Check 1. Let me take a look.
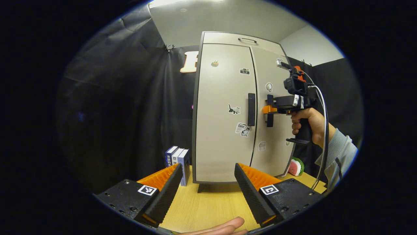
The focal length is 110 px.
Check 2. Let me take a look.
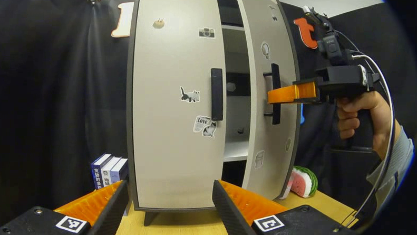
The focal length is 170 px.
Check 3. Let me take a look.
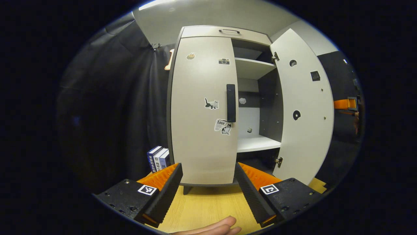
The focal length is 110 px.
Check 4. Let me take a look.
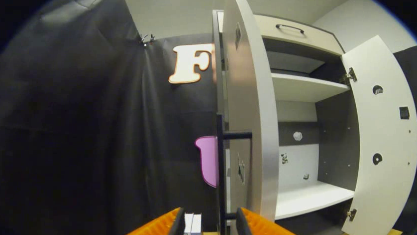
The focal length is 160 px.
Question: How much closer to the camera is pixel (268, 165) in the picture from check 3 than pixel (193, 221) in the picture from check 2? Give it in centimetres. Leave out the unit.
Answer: 8.2

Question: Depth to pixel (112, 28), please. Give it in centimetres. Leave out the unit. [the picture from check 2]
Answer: 70.5

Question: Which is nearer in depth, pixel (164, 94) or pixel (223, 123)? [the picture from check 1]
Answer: pixel (223, 123)

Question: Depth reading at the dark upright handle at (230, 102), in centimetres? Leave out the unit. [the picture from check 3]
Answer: 32.3

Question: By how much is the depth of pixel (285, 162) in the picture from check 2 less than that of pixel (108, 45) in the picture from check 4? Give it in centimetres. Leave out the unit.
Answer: 14.3

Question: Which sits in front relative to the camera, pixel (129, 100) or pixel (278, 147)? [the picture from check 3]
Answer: pixel (278, 147)

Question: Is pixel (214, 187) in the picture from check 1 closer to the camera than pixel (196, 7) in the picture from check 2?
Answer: no

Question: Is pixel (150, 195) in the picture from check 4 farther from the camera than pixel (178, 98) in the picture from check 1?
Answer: no

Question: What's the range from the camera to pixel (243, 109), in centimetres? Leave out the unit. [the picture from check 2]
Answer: 74.8

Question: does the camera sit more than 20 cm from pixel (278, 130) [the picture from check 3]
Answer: yes

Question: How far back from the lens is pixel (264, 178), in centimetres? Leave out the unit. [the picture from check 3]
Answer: 8.6

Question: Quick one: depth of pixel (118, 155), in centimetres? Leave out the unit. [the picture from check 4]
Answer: 64.4

